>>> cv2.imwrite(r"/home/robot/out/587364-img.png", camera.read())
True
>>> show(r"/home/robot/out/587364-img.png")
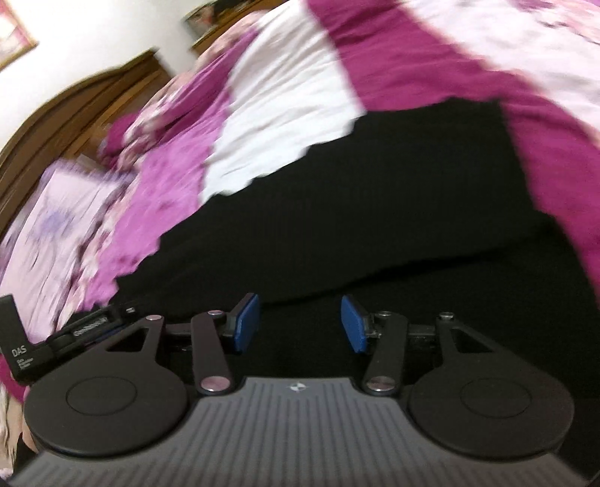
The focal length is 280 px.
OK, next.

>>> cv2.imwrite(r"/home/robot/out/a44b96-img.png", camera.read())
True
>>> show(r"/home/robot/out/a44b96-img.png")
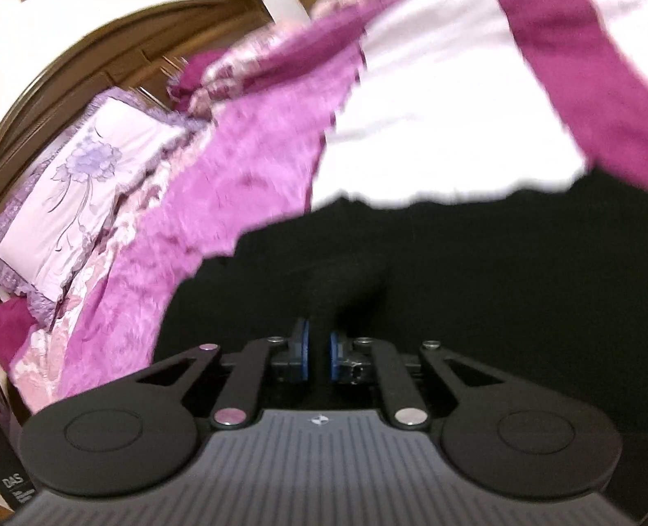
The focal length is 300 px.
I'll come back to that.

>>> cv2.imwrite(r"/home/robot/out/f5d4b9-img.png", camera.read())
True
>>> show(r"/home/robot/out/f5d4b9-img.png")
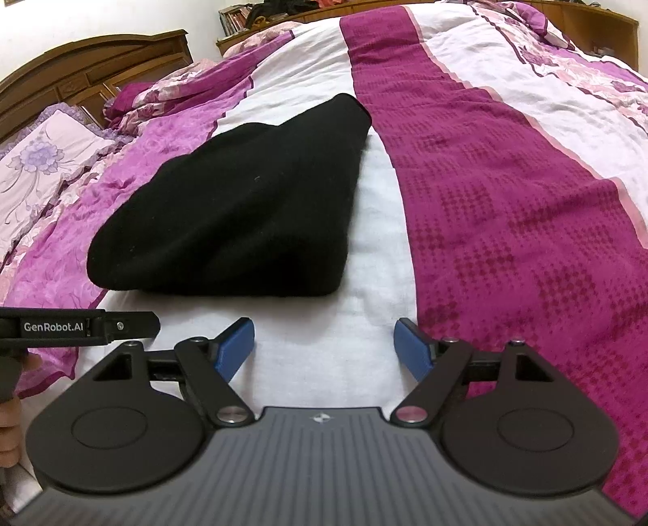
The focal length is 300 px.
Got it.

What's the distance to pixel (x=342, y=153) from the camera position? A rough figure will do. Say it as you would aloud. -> twenty-one centimetres
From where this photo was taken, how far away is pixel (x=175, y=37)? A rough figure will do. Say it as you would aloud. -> one hundred fifty-five centimetres
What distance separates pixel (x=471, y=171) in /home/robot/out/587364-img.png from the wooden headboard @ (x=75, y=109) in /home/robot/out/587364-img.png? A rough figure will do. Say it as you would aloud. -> one hundred seventy-two centimetres
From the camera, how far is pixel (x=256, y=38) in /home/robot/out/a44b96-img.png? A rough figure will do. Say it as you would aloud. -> ninety-four centimetres
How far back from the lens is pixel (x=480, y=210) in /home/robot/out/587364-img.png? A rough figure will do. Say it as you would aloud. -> sixteen centimetres
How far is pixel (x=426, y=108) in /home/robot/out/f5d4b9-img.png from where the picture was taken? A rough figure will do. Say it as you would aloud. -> thirty-seven centimetres
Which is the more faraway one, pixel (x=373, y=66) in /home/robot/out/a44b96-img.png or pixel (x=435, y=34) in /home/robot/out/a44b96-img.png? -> pixel (x=373, y=66) in /home/robot/out/a44b96-img.png
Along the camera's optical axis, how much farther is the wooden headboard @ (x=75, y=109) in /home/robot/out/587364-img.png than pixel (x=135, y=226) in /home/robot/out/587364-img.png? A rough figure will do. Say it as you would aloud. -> fifty centimetres
